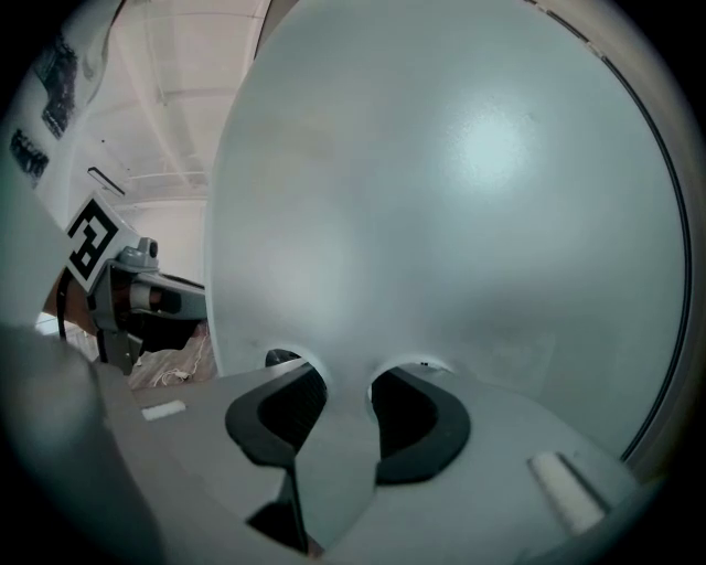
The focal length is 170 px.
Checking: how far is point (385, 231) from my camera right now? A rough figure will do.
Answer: Estimated at 10 centimeters.
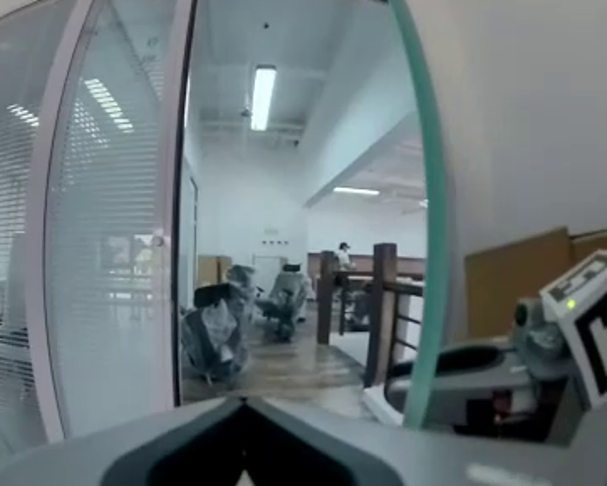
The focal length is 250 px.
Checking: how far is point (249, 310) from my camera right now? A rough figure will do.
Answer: Estimated at 208 centimeters.
